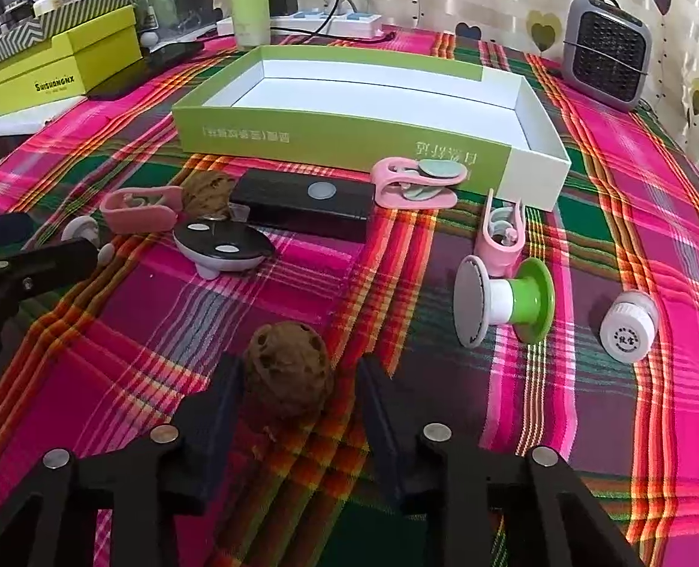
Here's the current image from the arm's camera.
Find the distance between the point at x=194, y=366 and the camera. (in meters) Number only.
0.129
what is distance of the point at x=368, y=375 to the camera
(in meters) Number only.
0.103
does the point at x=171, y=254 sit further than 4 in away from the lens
Yes
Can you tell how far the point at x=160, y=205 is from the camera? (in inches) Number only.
6.7
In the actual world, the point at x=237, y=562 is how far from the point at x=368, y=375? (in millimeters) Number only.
73
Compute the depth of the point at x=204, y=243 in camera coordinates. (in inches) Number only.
5.5
